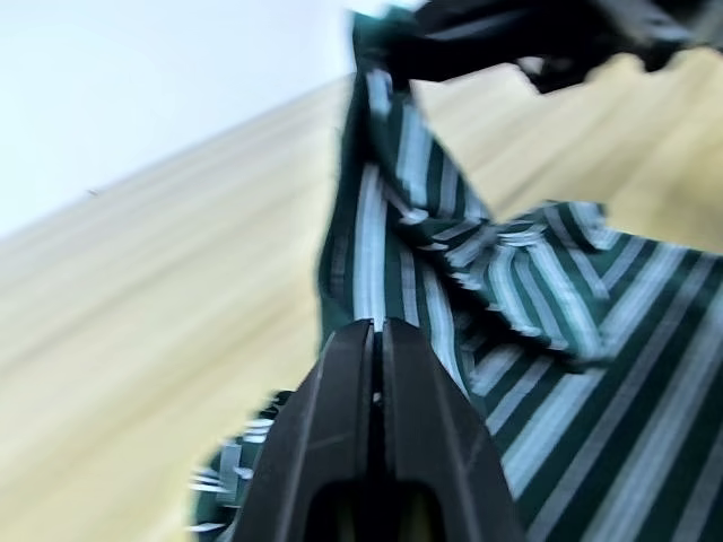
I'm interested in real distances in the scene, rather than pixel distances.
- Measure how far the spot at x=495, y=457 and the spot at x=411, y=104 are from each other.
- Roughly 14.9 cm in a straight line.
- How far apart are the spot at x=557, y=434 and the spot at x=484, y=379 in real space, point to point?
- They're about 4.1 cm apart.
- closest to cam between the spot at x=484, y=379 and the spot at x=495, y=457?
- The spot at x=495, y=457 sits closer.
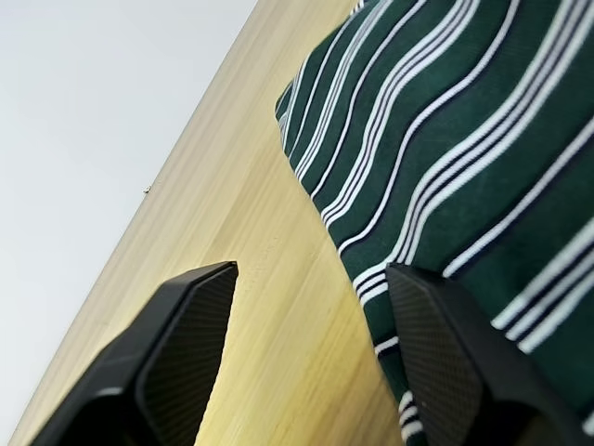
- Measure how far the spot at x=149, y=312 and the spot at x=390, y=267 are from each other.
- Roughly 7.1 cm in a straight line.
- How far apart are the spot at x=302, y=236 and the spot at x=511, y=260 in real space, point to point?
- They're about 9.2 cm apart.
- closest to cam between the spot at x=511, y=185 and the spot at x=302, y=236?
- The spot at x=511, y=185 sits closer.
